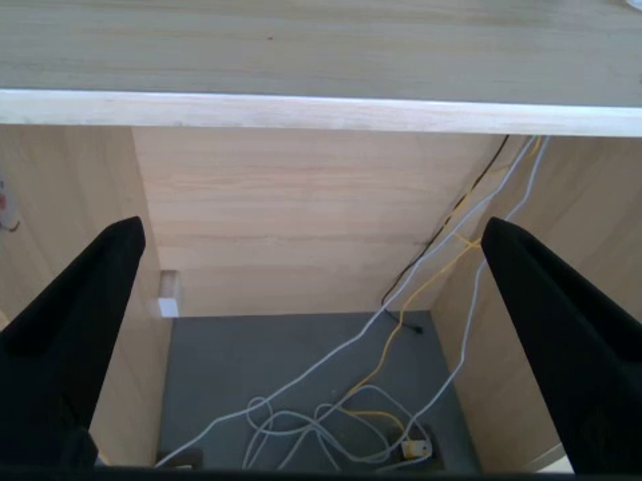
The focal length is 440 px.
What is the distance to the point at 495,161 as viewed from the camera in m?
0.92

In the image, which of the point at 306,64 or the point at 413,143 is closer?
the point at 306,64

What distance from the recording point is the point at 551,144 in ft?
2.78

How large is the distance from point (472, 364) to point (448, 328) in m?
0.13

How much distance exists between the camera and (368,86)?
0.22 m

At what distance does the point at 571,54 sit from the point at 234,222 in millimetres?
757

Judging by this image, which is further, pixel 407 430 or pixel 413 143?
pixel 407 430

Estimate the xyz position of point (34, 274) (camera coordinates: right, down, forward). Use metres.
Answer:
(-0.264, 0.032, 0.393)

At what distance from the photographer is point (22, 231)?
375mm

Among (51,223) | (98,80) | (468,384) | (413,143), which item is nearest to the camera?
(98,80)

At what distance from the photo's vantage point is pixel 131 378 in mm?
745

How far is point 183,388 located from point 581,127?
1.04m

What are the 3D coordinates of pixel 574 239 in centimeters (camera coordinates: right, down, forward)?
(42.8, 0.0, 79.9)

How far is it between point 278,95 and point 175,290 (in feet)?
2.93

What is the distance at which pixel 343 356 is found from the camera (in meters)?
1.18

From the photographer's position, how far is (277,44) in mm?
244

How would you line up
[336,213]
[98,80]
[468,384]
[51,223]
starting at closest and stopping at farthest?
[98,80] < [51,223] < [336,213] < [468,384]

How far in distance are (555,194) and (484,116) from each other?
0.71m

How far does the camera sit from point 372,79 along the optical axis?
0.23 metres

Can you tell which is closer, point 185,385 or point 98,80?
point 98,80

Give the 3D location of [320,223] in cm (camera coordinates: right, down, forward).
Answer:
(-0.2, -3.5, 99.8)

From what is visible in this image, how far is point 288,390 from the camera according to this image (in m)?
1.11

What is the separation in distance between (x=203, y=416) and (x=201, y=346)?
0.18 m
